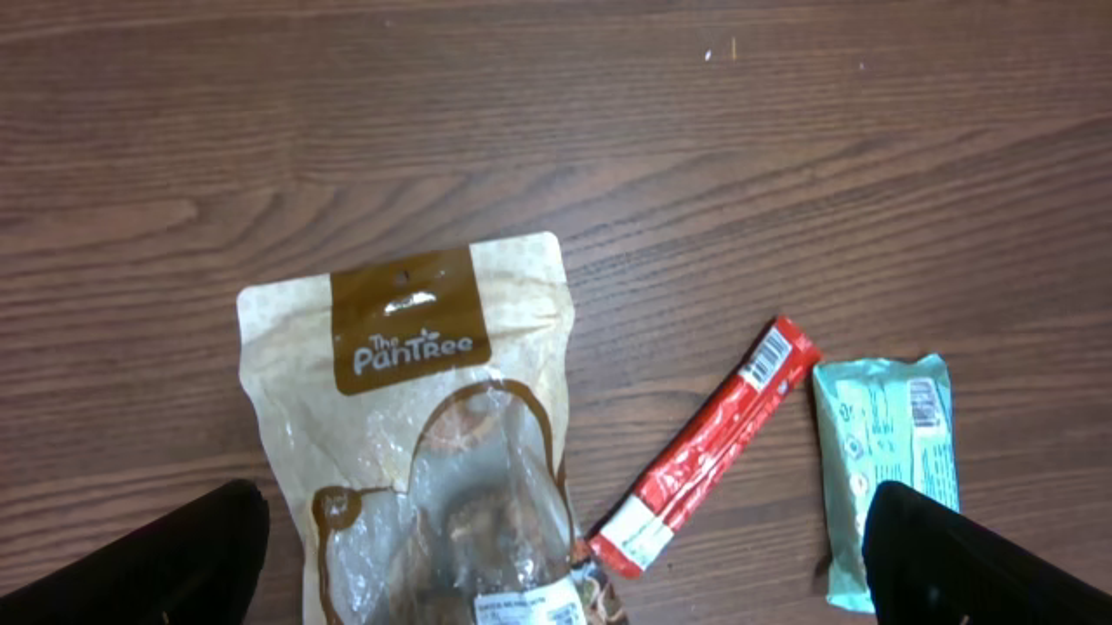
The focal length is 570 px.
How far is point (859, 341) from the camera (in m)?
0.318
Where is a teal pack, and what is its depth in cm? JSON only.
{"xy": [881, 398], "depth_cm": 29.6}
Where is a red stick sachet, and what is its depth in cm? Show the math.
Location: (685, 471)
Opposite edges: (608, 565), (800, 332)
Span in the image = sqrt((800 - 608)^2 + (565 - 332)^2) = 302 px
Physical span ≈ 15.8 cm
Depth = focal length * physical span / span in the image = 570 * 15.8 / 302 = 29.8 cm
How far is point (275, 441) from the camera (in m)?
0.257
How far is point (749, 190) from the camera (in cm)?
31.5
